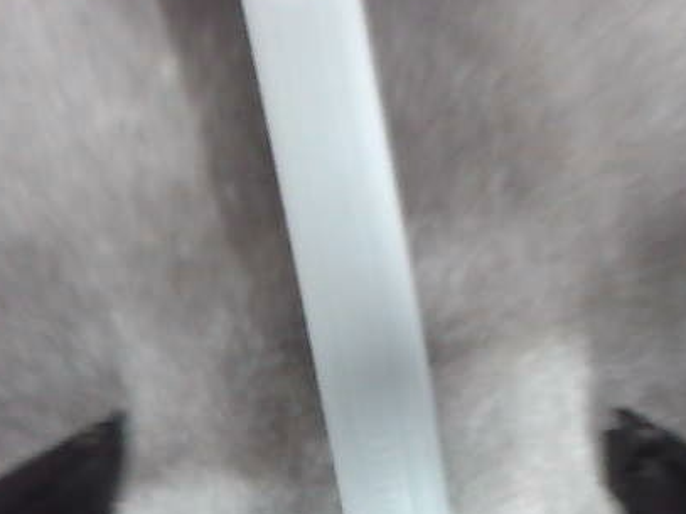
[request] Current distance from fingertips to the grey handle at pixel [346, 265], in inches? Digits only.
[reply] 1.2
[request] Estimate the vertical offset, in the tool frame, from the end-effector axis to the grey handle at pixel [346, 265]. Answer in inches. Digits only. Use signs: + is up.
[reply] 1.2
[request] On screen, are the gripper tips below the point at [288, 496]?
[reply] no
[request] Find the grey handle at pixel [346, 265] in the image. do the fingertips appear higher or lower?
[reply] lower
